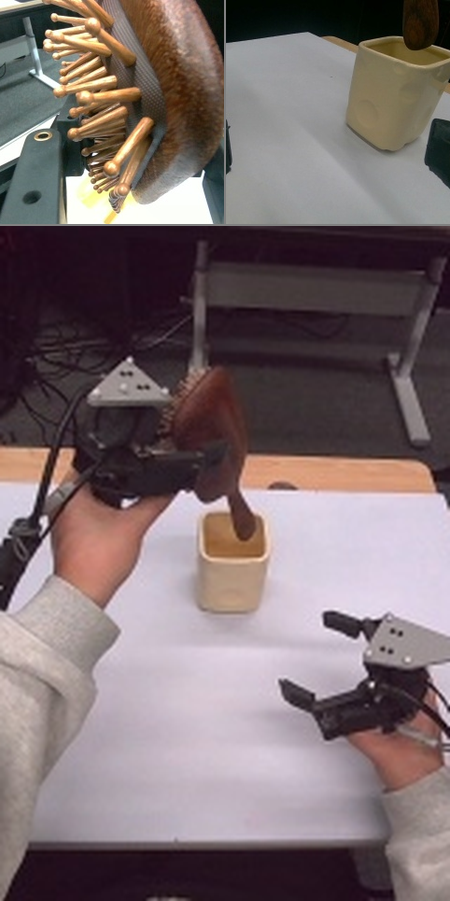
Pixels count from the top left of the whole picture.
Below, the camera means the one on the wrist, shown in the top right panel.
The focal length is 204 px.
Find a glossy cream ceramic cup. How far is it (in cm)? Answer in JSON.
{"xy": [397, 93], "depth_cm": 19.0}
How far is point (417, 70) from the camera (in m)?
0.174
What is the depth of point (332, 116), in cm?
29.3
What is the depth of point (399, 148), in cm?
23.3
